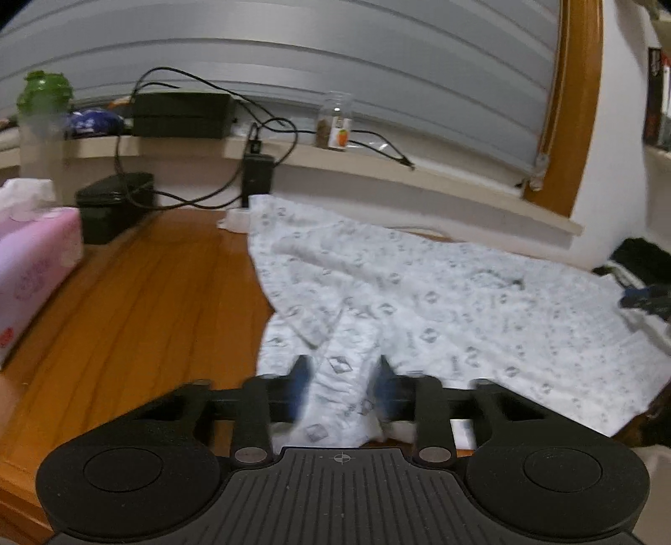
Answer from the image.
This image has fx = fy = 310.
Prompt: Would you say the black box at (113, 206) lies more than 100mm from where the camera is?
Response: Yep

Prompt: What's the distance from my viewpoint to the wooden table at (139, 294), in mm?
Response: 215

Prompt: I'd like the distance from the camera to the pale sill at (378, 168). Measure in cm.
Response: 42.3

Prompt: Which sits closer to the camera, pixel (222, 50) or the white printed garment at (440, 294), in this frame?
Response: white printed garment at (440, 294)

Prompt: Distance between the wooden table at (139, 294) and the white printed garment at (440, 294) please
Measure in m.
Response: 0.269

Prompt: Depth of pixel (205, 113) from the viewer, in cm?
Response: 30.9

